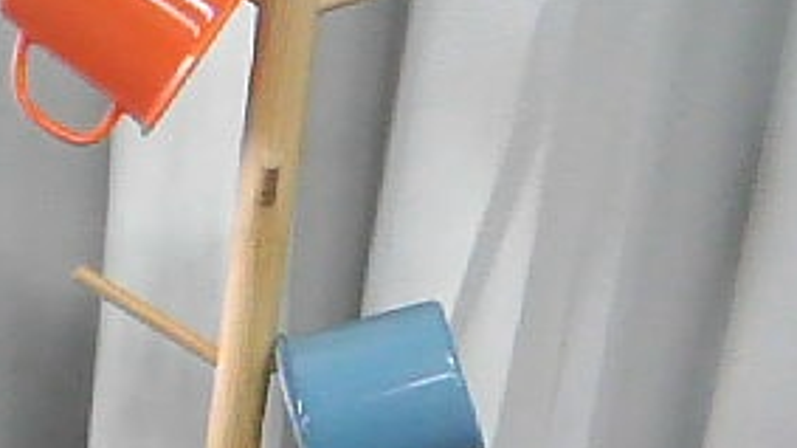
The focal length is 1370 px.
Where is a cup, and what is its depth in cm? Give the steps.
Location: (381, 409)
Edges: (300, 445), (470, 393)
Apparent size = sqrt((470 - 300)**2 + (445 - 393)**2) = 178 px
Physical size ~ 6.8 cm
Distance = focal length * physical size / apparent size = 1370 * 6.8 / 178 = 52.3 cm
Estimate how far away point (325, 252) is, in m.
0.706
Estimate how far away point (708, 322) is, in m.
0.694
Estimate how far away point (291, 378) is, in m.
0.519
